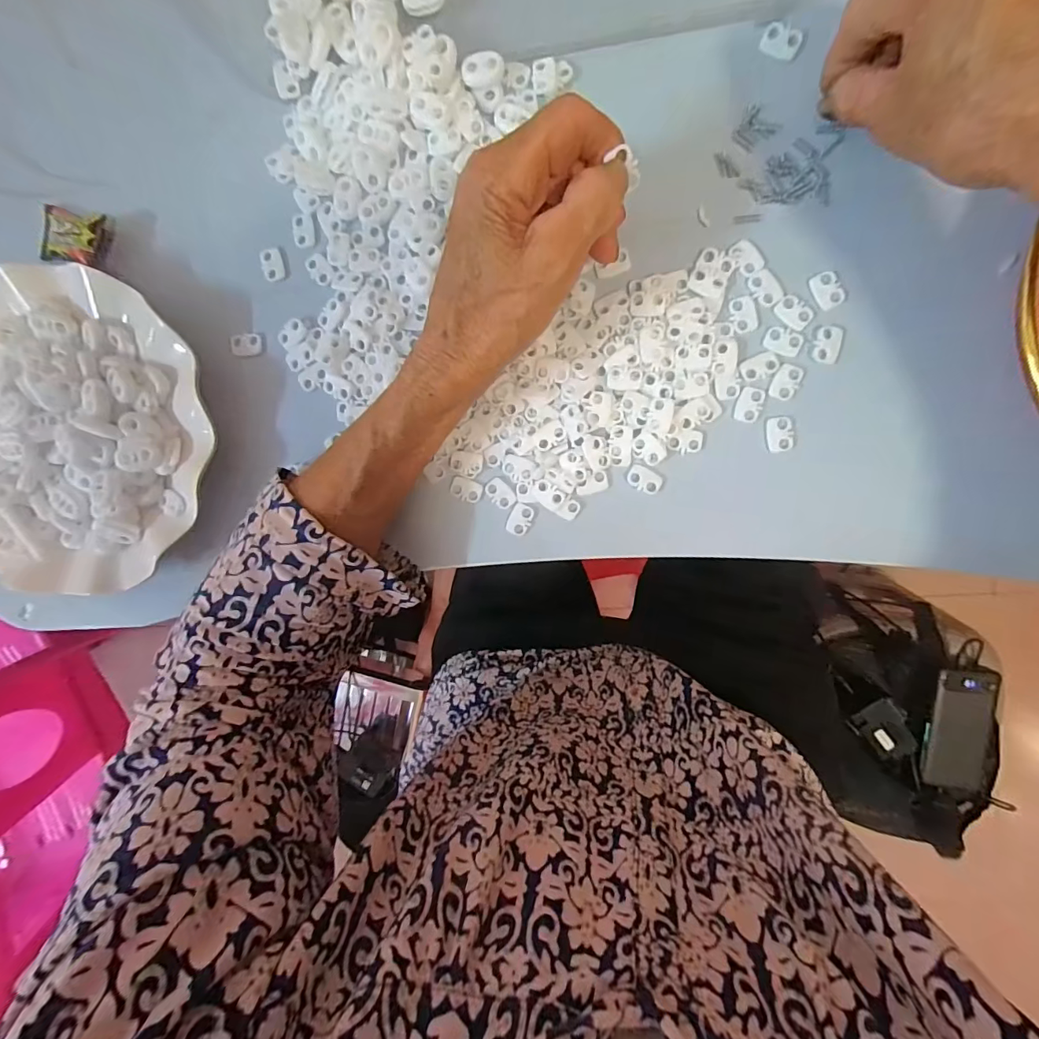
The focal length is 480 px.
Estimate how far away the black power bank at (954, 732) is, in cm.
58.4
